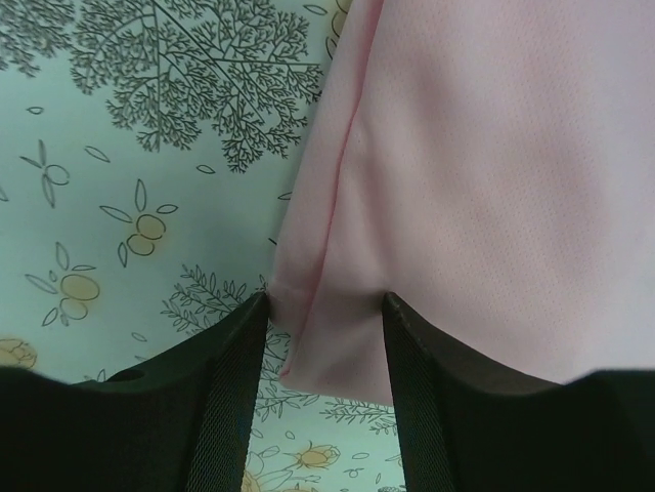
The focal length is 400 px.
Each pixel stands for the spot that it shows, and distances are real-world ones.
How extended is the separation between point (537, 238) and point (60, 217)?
0.533 feet

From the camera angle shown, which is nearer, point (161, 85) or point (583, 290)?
point (161, 85)

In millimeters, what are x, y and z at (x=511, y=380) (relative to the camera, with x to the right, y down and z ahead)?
(33, 23, 71)

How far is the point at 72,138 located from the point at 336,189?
82 mm

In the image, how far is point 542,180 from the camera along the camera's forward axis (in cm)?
13.3

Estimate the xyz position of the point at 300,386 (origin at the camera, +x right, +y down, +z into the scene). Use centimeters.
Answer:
(-1.1, 5.6, 16.5)

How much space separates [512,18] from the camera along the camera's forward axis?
4.45 inches

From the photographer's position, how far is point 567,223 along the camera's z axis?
0.139 m

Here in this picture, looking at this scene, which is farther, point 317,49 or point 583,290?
point 583,290

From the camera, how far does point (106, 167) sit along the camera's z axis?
0.126 metres

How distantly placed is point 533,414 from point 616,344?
15.7 centimetres

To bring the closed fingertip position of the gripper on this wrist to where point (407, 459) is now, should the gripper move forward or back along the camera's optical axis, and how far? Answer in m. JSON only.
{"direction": "back", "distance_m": 0.048}

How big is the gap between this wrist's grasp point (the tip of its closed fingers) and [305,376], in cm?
3.5

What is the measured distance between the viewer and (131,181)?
5.06 inches

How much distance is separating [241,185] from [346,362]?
0.080 m

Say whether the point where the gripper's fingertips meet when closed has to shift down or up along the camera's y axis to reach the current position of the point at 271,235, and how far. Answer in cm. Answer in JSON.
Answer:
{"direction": "up", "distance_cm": 2.5}

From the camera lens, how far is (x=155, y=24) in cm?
11.0

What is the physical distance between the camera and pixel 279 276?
14.3 cm

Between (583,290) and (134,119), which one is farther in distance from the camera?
(583,290)

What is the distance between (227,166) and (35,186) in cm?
6.1

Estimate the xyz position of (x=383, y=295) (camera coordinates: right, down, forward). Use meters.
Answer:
(0.020, 0.016, 0.147)

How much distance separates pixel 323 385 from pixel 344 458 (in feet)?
0.197

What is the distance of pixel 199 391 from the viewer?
0.072 meters

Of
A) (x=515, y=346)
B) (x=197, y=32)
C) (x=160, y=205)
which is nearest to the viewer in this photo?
(x=197, y=32)

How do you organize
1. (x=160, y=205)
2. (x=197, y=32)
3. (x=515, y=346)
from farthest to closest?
(x=515, y=346), (x=160, y=205), (x=197, y=32)

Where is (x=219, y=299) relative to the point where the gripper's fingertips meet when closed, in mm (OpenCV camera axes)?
(-39, -1, 2)

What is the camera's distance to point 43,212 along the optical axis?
0.130 metres
